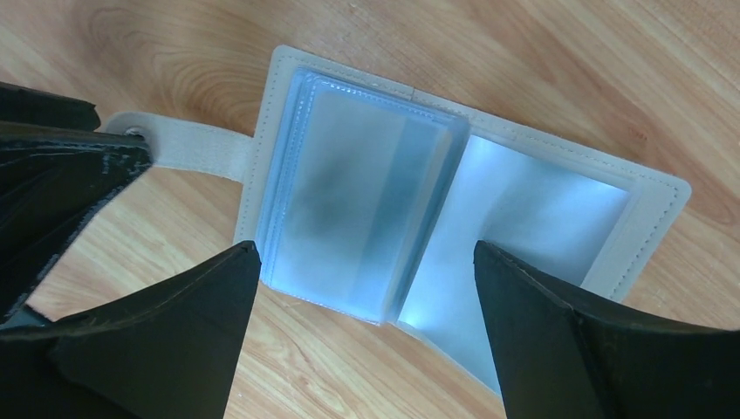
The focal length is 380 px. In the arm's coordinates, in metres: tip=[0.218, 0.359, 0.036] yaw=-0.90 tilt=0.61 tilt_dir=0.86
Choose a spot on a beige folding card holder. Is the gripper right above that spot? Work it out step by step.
Beige folding card holder: at (389, 176)
Where the gripper would land: (355, 244)
Offset right in the image ≈ 0.014 m
Offset up in the image ≈ 0.029 m
Image right, in the arm's axes = (cos(yaw), sin(yaw)) = (cos(-0.90), sin(-0.90)) = (0.622, -0.783)
Image up, in the arm's axes = (-sin(yaw), cos(yaw)) = (0.783, 0.622)
Move = offset right × image right + offset up × image up = 0.014 × (0.622, -0.783) + 0.029 × (0.783, 0.622) = (0.031, 0.007) m
Target = tip + move = (0.218, 0.359) + (0.031, 0.007) = (0.249, 0.366) m
Distance to move = √(0.031² + 0.007²) = 0.032 m
Lined up (within 0.02 m)? 0.032 ≥ 0.02, so no
